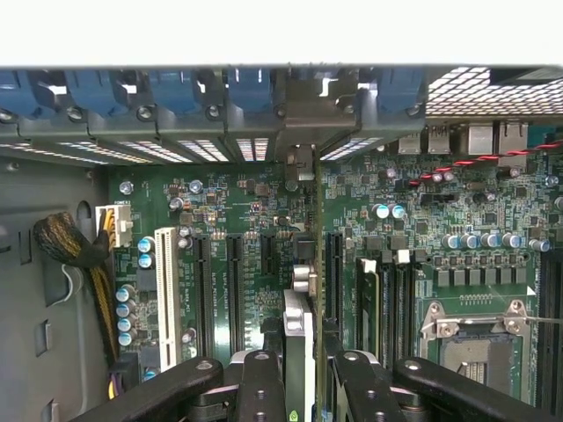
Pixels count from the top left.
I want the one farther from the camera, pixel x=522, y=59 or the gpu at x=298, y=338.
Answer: The gpu at x=298, y=338 lies farther out.
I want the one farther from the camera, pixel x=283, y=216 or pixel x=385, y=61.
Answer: Pixel x=283, y=216 lies farther out.
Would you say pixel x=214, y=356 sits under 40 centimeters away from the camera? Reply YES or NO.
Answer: YES
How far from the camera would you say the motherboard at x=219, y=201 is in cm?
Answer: 21.4 centimeters or so.
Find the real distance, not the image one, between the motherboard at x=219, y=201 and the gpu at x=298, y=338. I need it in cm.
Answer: I'd say 11.0 centimeters.
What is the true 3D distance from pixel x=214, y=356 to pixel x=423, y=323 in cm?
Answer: Looks like 13.7 centimeters.
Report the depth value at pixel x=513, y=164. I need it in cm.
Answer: 19.5 centimeters, roughly.
